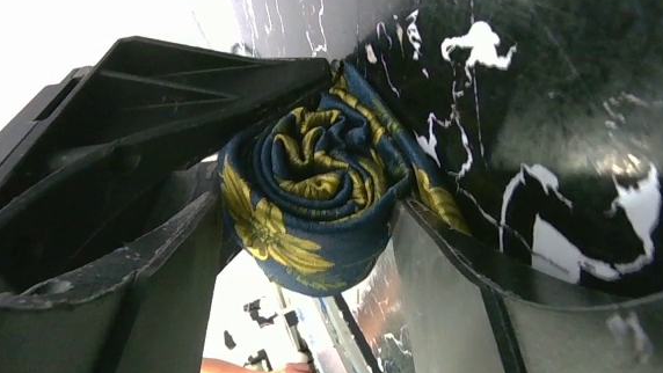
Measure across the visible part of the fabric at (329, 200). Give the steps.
Actual size ≈ 6.5 cm
Opposite edges: (253, 256), (412, 139)
Size in pixels = √((412 - 253)² + (256 - 139)²) = 197 px
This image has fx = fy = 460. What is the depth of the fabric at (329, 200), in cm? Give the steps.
Distance from the camera = focal length · actual size / size in pixels = 460 · 6.5 / 197 = 15.2 cm
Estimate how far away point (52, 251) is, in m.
0.115
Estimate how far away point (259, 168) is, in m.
0.145
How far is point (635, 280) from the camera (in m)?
0.079
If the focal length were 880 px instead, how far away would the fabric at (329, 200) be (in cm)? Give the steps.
Distance from the camera = focal length · actual size / size in pixels = 880 · 6.5 / 197 = 29.0 cm
